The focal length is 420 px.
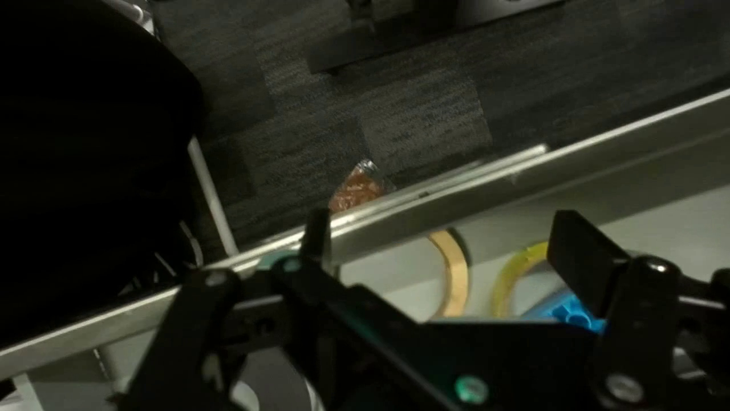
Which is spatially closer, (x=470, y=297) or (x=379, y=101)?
(x=470, y=297)

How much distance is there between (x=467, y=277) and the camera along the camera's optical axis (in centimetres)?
29.4

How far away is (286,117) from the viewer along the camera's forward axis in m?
1.216

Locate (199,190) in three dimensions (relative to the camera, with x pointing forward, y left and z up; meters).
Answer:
(1.241, 0.496, 0.047)

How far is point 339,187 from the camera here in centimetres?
122.1

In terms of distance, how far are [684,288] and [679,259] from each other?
0.692 ft

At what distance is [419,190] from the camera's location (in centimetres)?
28.6

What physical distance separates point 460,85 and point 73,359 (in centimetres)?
104.8

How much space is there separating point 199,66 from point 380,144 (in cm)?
57.9

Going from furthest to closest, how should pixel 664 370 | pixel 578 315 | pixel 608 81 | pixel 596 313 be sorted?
pixel 608 81
pixel 578 315
pixel 596 313
pixel 664 370

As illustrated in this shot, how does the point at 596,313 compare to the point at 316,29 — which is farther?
the point at 316,29

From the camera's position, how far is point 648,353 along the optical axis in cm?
7.5

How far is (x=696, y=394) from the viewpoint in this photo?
0.253 ft

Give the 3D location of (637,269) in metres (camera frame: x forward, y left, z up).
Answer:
(0.115, -0.074, -0.017)

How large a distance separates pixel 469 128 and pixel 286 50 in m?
0.564

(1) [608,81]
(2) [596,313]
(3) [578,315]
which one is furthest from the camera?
(1) [608,81]

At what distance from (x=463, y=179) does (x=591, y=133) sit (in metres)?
0.082

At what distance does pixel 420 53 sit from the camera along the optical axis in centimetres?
115.1

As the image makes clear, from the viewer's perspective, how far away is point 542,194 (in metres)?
0.272

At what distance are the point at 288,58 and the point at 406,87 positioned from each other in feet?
1.138

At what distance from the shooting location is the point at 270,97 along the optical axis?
1214 millimetres

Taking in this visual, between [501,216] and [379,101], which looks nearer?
[501,216]

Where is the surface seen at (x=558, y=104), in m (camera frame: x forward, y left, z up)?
(1.120, -0.513, 0.274)
